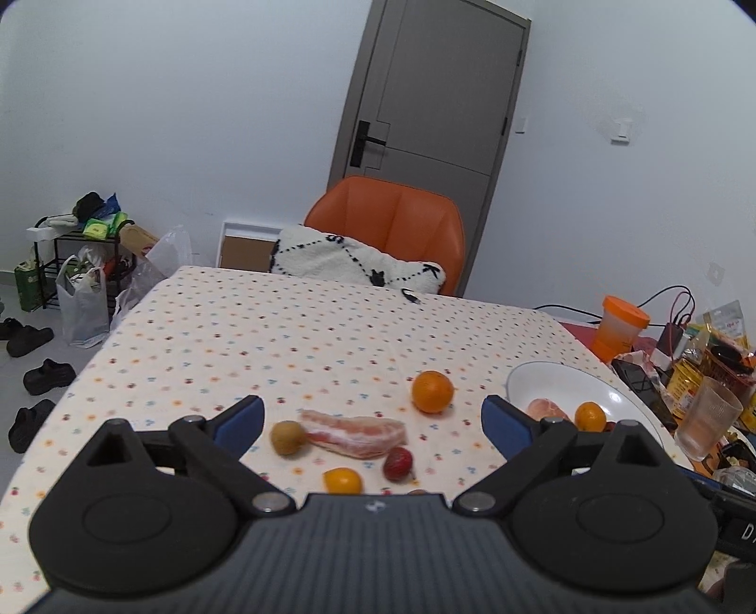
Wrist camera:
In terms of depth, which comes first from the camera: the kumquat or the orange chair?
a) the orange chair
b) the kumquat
b) the kumquat
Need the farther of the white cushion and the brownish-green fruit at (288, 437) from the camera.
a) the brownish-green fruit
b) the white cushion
b) the white cushion
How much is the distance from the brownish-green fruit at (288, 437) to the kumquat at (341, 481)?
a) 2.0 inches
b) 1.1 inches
a) 2.0 inches
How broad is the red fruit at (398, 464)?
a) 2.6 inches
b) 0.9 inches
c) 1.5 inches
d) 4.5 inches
b) 0.9 inches
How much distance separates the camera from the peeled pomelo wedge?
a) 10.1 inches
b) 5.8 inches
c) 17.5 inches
a) 10.1 inches
